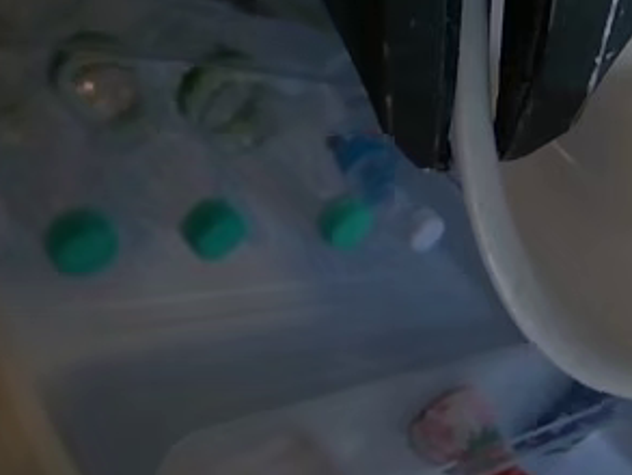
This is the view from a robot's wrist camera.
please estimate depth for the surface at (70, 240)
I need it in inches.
Approximately 12.5 in.
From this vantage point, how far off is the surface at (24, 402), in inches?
Approximately 10.4 in.
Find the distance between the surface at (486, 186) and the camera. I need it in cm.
Approximately 8.9 cm.
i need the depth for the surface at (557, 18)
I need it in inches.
Approximately 2.9 in.
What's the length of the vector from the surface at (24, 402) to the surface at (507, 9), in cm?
Approximately 22.4 cm.
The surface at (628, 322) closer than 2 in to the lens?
Nope.
